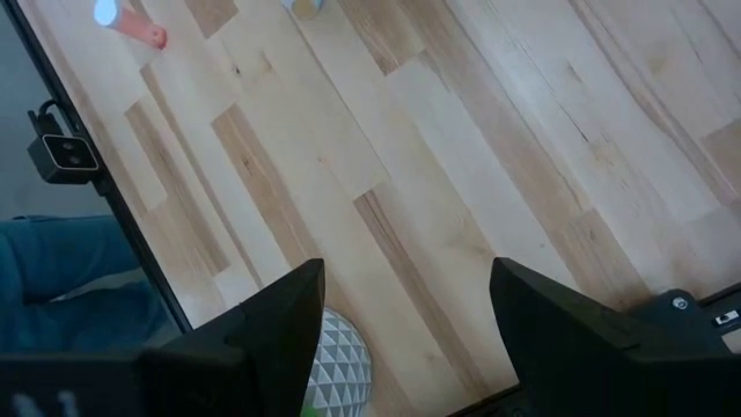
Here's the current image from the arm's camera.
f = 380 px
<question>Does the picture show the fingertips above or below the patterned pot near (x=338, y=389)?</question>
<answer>above</answer>
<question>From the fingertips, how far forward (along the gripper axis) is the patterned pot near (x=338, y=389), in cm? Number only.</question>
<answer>11.7</answer>
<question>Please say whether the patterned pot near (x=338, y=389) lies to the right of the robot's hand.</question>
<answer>no</answer>
